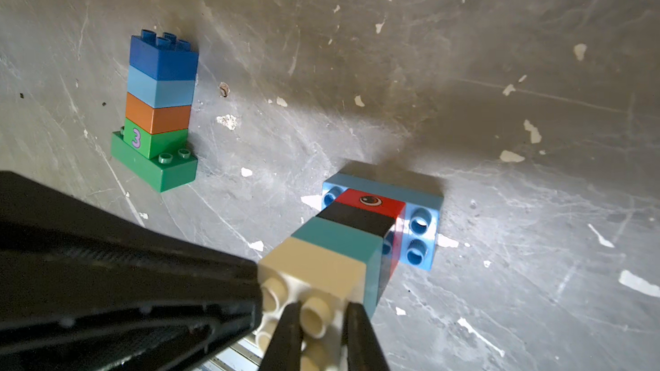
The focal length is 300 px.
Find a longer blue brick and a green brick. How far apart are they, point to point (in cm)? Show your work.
Longer blue brick: pixel (162, 93), depth ≈ 20.1 cm
Green brick: pixel (166, 176), depth ≈ 21.6 cm
Difference across the image ≈ 5.2 cm
Depth difference = 21.6 - 20.1 = 1.5 cm
Total distance = sqrt(difference across the image^2 + depth difference^2) = sqrt(5.2^2 + 1.5^2) = 5.4 cm
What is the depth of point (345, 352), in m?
0.082
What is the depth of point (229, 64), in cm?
20.2
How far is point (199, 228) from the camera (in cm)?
24.9
